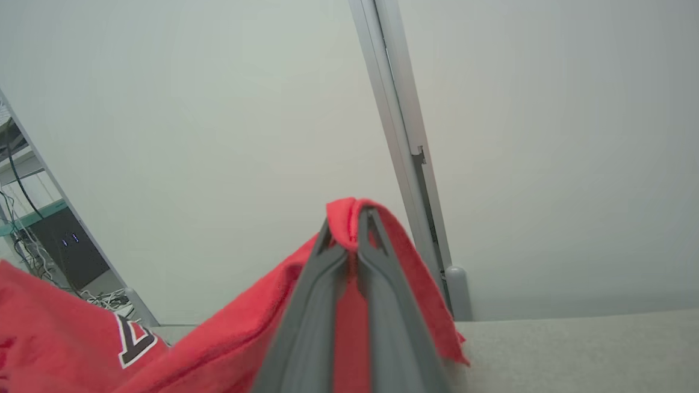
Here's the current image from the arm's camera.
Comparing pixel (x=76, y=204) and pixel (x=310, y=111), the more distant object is pixel (x=76, y=204).
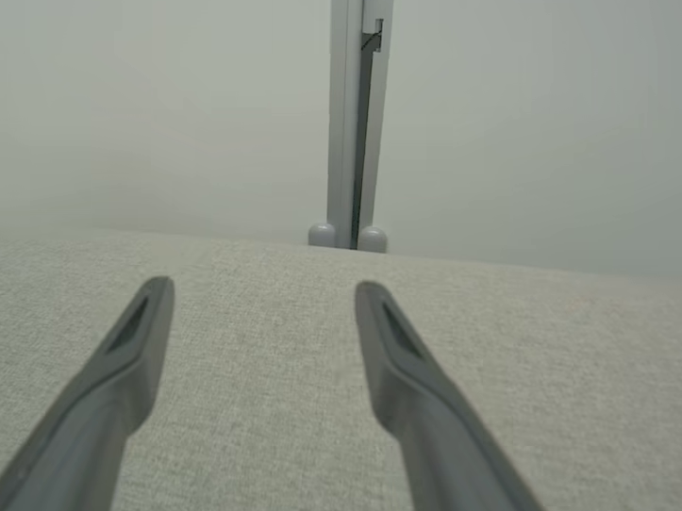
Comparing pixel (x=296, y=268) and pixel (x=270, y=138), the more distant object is pixel (x=270, y=138).
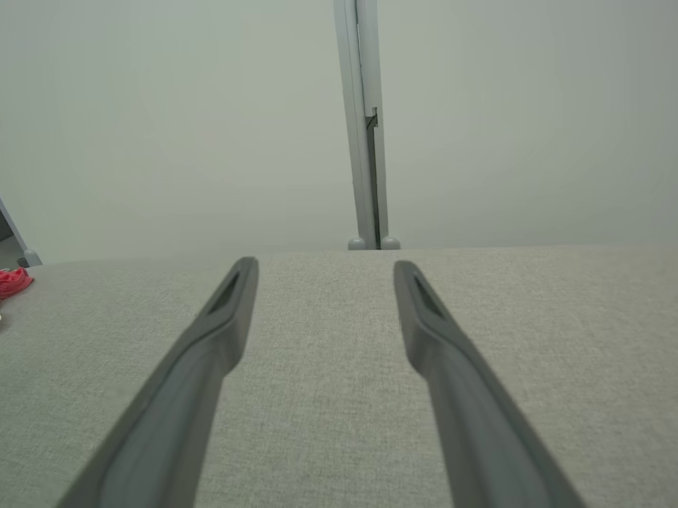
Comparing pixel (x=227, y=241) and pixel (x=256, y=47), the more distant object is pixel (x=227, y=241).
